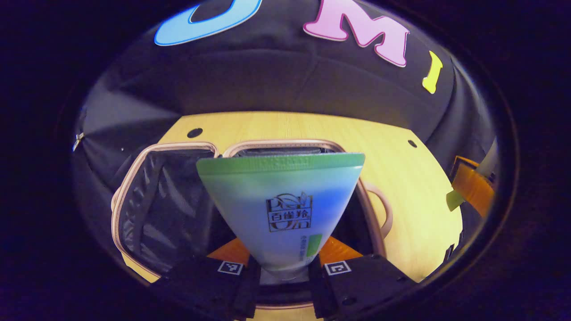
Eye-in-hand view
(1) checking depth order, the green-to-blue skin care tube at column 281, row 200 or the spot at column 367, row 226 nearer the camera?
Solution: That would be the green-to-blue skin care tube at column 281, row 200.
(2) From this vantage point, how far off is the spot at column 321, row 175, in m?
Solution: Estimated at 0.050m.
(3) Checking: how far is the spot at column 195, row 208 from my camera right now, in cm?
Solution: 18.3cm or so.
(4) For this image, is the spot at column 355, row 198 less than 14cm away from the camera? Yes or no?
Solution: No
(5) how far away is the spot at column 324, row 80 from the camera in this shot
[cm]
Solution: About 34.4cm from the camera.
